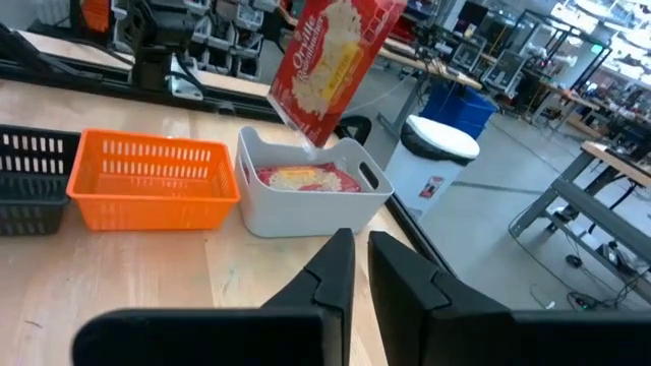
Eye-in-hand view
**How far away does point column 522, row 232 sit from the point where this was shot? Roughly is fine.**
2.5 metres

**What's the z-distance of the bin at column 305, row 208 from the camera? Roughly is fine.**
0.4 metres

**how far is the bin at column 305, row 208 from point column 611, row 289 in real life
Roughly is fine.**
3.0 metres

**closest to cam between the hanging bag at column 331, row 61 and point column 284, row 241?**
The hanging bag at column 331, row 61

